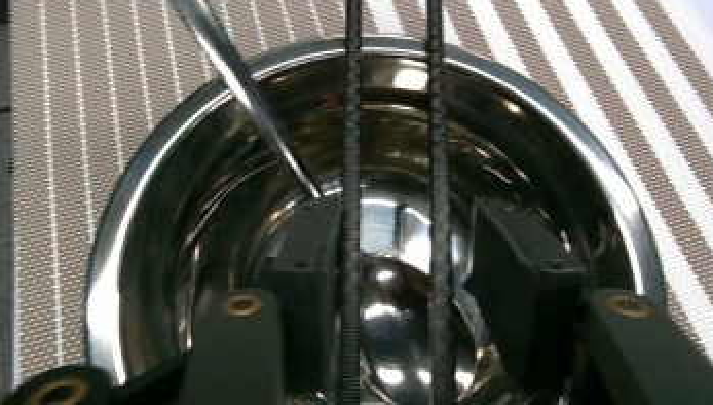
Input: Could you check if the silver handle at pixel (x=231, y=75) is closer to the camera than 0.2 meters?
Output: Yes
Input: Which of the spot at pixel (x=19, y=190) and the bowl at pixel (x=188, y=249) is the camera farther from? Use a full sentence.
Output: Looking at the spot at pixel (x=19, y=190) and the bowl at pixel (x=188, y=249), the one further back is the spot at pixel (x=19, y=190).
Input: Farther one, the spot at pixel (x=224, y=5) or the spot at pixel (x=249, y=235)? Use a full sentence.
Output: Checking the spot at pixel (x=224, y=5) against the spot at pixel (x=249, y=235), the farther from the camera turns out to be the spot at pixel (x=224, y=5).
